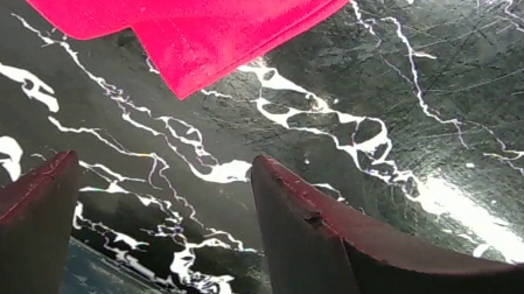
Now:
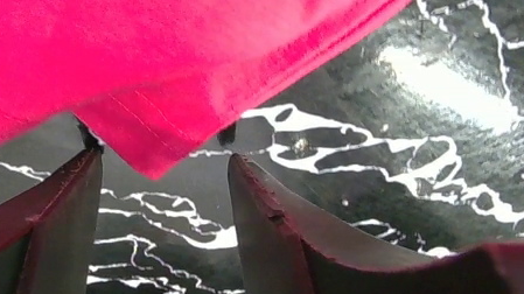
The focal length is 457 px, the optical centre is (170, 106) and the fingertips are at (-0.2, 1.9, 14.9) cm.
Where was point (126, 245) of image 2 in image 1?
[148, 162]
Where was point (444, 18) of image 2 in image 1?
[372, 25]
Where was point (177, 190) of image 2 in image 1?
[192, 121]
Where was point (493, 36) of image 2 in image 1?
[404, 45]
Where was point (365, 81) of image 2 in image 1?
[322, 61]
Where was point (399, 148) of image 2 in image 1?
[346, 121]
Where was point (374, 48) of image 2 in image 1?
[328, 38]
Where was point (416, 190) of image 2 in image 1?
[359, 163]
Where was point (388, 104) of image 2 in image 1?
[337, 82]
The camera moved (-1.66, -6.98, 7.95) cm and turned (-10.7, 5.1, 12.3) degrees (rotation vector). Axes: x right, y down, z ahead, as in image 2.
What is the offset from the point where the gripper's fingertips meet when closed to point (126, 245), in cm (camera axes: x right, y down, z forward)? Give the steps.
In image 1: (148, 162)
Lens distortion: small
Without the rotation = (148, 162) rotated by (10.7, -5.1, -12.3) degrees = (111, 85)
Shift in y = 85 − 245 = -160 px
Pixels from centre = 85 − 106 = -21 px
Depth = (focal length × move down − pixels from centre × move ahead) / shift = (457 × (-6.98) − (-21) × 7.95) / (-160) = (-3189.86 − (-166.95)) / (-160) = -3022.91 / (-160) = 18.9 cm
Right of the camera = (x − centre x) × depth / focal length = (126 − 170) × 18.9 / 457 = -1.8 cm
Down from the camera = (y − centre y) × depth / focal length = (245 − 106) × 18.9 / 457 = 5.7 cm
Offset = (right, down, depth) − fingertips = (-1.8, 5.7, 18.9) − (-0.2, 1.9, 14.9) = (-1.6, 3.8, 4.0) cm
Between the fingers? no
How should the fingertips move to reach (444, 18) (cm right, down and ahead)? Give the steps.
In image 1: (372, 25)
Lens distortion: small
Without the rotation = (372, 25) rotated by (10.7, -5.1, -12.3) degrees = (304, -101)
Shift in x = 304 − 444 = -140 px
Pixels from centre = 304 − 170 = 134 px
Depth = (focal length × move right − pixels from centre × move ahead) / shift = (457 × (-1.66) − 134 × 7.95) / (-140) = (-758.62 − 1065.3) / (-140) = -1823.92 / (-140) = 13.0 cm
Right of the camera = (x − centre x) × depth / focal length = (444 − 170) × 13.0 / 457 = 7.8 cm
Down from the camera = (y − centre y) × depth / focal length = (18 − 106) × 13.0 / 457 = -2.5 cm
Offset = (right, down, depth) − fingertips = (7.8, -2.5, 13.0) − (-0.2, 1.9, 14.9) = (8.0, -4.4, -1.9) cm
Between the fingers? no
